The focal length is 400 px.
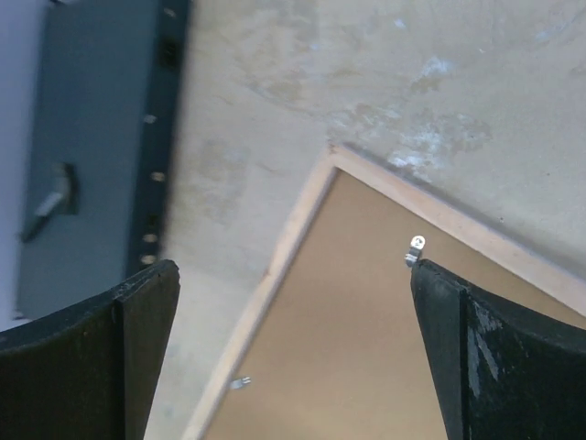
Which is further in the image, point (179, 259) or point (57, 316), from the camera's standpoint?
point (179, 259)

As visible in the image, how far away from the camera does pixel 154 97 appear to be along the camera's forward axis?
1.348 ft

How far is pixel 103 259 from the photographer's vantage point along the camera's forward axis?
0.454m

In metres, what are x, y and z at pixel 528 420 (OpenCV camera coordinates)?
(0.045, 0.038, 0.073)

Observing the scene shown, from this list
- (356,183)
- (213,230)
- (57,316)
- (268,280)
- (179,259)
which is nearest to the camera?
(57,316)

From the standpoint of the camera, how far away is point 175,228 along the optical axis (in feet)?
1.465

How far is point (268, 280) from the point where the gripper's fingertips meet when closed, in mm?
212

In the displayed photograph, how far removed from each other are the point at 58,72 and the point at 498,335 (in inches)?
24.25

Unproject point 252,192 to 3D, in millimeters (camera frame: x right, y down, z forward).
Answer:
(-38, -26, 378)

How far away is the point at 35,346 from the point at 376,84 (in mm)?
286

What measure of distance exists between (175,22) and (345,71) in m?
0.205

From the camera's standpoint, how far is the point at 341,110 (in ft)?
1.054

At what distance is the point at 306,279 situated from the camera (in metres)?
0.332

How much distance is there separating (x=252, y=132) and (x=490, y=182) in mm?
217

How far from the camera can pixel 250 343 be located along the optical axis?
1.207ft

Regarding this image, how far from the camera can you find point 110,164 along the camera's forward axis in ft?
1.473

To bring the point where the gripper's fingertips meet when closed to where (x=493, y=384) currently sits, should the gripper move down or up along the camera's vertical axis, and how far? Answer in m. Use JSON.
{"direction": "down", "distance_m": 0.019}

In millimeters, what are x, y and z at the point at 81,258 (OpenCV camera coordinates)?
(-258, 46, 486)

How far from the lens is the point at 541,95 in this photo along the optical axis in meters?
0.237

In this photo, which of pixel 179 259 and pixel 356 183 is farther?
pixel 179 259

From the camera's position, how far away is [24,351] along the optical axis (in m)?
0.067

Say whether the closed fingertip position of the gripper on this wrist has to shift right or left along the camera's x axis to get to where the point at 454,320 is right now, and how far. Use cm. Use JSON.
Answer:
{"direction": "right", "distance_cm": 4.4}

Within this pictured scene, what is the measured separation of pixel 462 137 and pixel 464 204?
0.147 feet

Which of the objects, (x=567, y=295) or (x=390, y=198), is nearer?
(x=567, y=295)

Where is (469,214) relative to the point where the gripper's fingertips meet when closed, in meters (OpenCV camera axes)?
(0.116, -0.022, 0.111)

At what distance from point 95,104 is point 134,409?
44.8 cm

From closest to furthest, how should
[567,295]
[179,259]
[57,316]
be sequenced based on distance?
1. [57,316]
2. [567,295]
3. [179,259]
